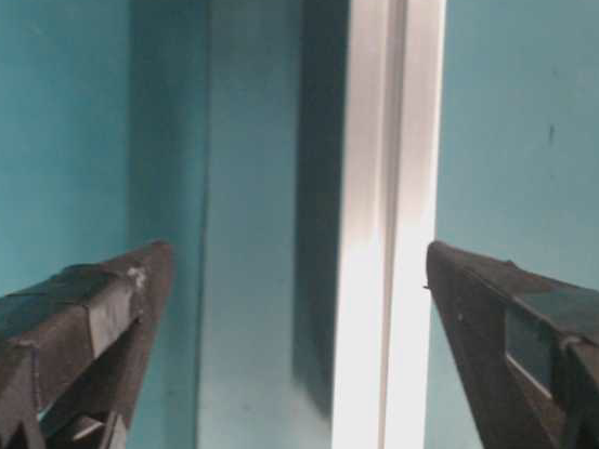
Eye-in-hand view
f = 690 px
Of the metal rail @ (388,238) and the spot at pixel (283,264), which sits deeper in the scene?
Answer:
The spot at pixel (283,264) is the farther one.
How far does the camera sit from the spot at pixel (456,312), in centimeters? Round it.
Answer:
I'd estimate 14 centimeters.
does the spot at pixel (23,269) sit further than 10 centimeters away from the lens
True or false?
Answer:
True
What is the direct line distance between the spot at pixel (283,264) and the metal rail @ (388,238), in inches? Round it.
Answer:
About 2 inches, straight-line.
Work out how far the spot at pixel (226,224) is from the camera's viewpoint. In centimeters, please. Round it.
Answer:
Maybe 27 centimeters.
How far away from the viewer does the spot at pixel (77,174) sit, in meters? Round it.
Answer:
Depth: 0.28 meters.
